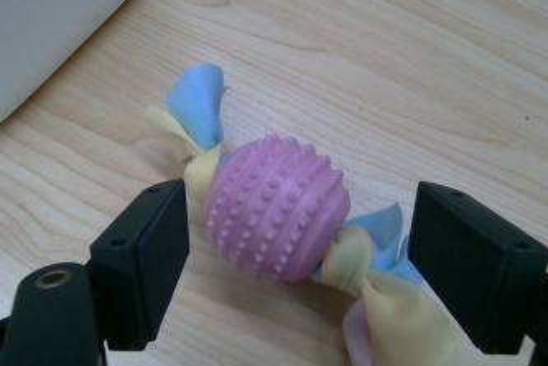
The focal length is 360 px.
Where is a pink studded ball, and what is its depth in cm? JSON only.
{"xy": [278, 198], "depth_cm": 12.1}
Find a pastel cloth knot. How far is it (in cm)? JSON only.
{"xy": [402, 333], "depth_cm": 12.4}
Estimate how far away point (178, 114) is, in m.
0.156
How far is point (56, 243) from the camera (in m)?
0.164
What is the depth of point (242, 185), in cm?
12.6
